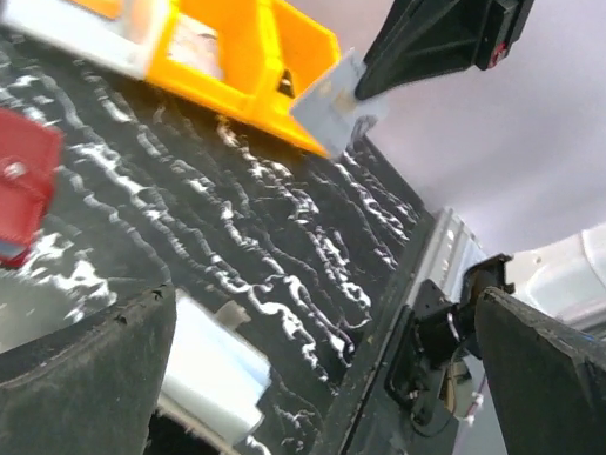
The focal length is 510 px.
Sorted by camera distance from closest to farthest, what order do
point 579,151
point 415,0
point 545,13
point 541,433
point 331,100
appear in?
1. point 541,433
2. point 415,0
3. point 331,100
4. point 545,13
5. point 579,151

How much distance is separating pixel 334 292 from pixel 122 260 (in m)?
0.24

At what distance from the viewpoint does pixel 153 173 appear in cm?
48.0

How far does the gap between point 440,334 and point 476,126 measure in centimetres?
33.1

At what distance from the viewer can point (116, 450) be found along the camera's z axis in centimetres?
11.1

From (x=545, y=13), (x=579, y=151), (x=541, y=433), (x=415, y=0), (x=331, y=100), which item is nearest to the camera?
(x=541, y=433)

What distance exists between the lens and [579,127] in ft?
2.22

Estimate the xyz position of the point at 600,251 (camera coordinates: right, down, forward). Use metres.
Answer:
(0.274, 0.021, 0.449)

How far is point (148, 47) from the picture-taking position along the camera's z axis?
0.48 meters

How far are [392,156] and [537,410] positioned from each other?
73.3 cm

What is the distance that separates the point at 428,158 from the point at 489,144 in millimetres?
96

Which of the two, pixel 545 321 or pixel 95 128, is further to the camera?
pixel 95 128

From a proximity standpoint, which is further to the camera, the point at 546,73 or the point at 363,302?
the point at 546,73

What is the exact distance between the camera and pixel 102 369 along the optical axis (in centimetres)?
10.4

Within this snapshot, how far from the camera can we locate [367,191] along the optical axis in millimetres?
707

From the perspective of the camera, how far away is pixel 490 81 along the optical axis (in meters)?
0.69

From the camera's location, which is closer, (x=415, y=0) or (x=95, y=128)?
(x=415, y=0)

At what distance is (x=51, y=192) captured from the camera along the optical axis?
15.17 inches

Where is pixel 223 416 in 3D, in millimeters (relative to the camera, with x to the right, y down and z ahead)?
(-58, 139, 375)

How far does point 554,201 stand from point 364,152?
29.9 cm

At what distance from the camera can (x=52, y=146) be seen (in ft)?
1.29

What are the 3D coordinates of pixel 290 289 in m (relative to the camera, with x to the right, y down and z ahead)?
(-0.012, 0.064, 0.521)

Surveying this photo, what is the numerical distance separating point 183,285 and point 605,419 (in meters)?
0.40
